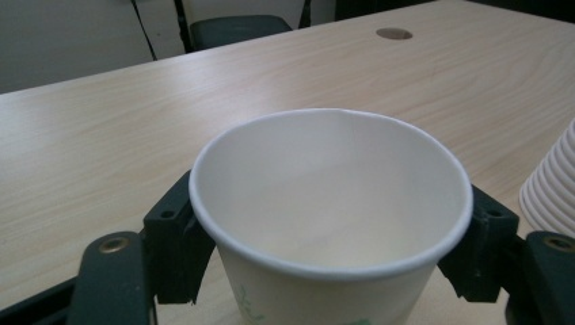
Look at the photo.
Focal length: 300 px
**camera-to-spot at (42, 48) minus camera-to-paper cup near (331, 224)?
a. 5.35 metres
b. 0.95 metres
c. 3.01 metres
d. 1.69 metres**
b

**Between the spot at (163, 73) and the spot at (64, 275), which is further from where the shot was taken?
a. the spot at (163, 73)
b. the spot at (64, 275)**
a

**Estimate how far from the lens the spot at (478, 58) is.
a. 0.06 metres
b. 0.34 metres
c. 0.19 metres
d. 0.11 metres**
b

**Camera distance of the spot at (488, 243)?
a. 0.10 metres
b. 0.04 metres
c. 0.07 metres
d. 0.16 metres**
c

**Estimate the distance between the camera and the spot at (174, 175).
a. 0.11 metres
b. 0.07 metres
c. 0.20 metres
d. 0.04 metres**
c

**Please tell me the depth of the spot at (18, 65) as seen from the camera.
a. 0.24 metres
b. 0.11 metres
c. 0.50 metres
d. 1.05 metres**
d

